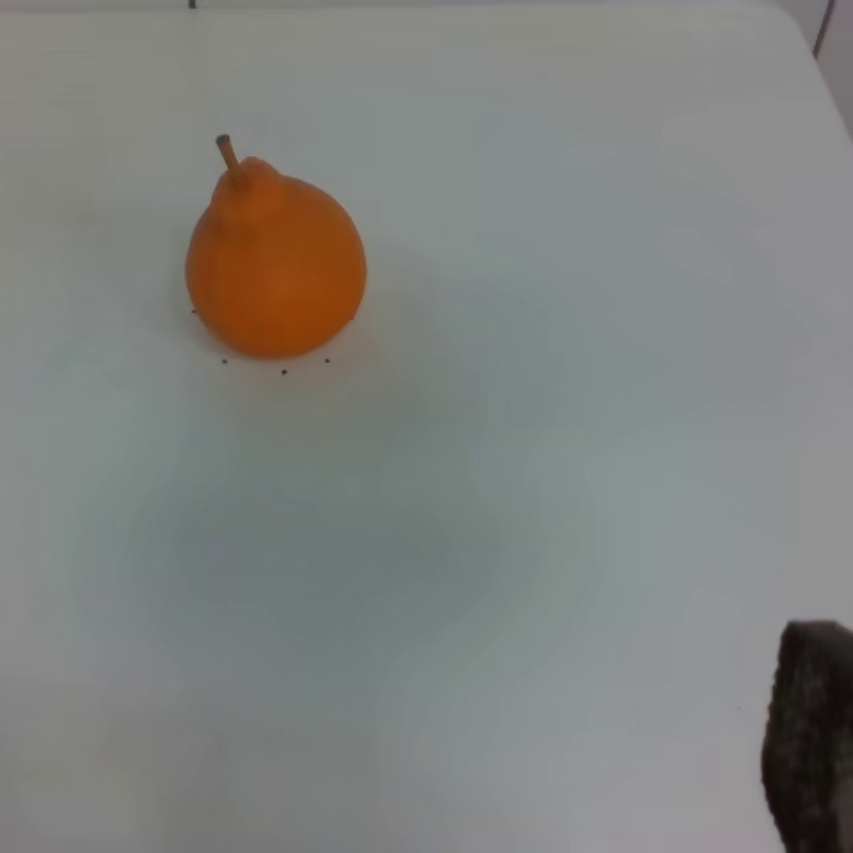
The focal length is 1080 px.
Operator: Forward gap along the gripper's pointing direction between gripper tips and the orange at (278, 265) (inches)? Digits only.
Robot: 13.1
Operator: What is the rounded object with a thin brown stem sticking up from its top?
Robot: It looks like an orange fruit, possibly an artificial one.
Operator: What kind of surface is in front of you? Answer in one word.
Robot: Table
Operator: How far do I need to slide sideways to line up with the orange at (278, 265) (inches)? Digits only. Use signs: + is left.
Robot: 0.5
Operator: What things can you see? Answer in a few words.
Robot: orange fruit, white table, dark gripper part
